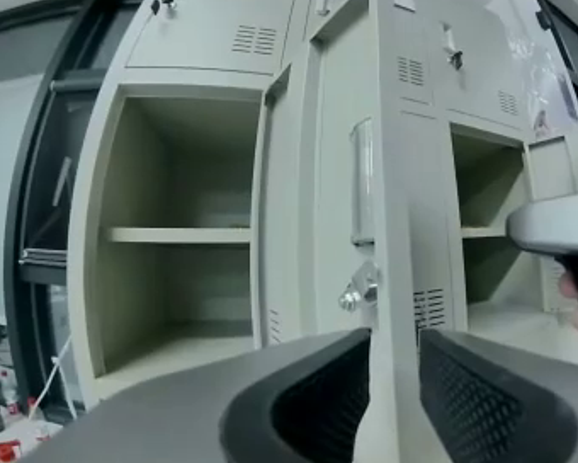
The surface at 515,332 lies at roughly 354 mm from the camera.
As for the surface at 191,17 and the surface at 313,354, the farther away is the surface at 191,17.
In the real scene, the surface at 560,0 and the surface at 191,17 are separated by 5175 mm, point to point.
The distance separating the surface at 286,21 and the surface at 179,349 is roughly 608 mm.
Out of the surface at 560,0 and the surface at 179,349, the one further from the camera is the surface at 560,0.
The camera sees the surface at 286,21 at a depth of 394 mm.
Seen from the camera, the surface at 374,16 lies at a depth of 148 mm.
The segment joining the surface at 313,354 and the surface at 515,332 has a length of 519 mm.
